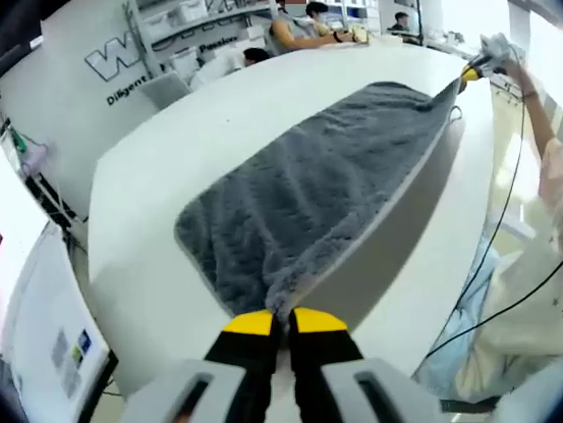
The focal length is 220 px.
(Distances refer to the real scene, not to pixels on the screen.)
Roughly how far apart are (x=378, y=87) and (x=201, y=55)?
2600 mm

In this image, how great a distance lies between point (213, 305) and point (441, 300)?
258 mm

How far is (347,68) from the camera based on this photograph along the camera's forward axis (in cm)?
66.2

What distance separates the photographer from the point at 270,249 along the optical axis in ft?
0.80

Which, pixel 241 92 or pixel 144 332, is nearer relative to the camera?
pixel 144 332

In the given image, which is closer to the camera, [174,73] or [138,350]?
[138,350]

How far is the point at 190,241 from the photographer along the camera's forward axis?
11.17 inches

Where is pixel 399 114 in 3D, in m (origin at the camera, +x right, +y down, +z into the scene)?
(0.254, -0.211, 0.377)

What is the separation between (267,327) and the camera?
0.291 feet

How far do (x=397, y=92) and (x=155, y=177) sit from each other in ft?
2.14

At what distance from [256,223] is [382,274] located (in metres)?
0.16

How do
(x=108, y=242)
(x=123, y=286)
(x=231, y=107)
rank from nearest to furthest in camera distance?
(x=123, y=286), (x=108, y=242), (x=231, y=107)

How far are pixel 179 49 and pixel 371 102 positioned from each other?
103.60 inches

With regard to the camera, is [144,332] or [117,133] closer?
[144,332]

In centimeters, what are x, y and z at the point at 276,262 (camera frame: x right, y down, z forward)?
(-0.6, 5.6, 23.1)

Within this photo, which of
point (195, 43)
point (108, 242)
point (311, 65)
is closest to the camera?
point (108, 242)

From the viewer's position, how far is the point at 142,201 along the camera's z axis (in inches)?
15.27

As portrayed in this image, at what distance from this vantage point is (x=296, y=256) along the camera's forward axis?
0.756 ft

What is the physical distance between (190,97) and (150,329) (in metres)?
0.94

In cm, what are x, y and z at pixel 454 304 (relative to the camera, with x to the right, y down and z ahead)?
(18.6, 10.2, 15.8)

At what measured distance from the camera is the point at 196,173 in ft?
1.29

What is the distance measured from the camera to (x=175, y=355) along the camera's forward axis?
18.9 centimetres

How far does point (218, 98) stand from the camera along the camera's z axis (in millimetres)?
685
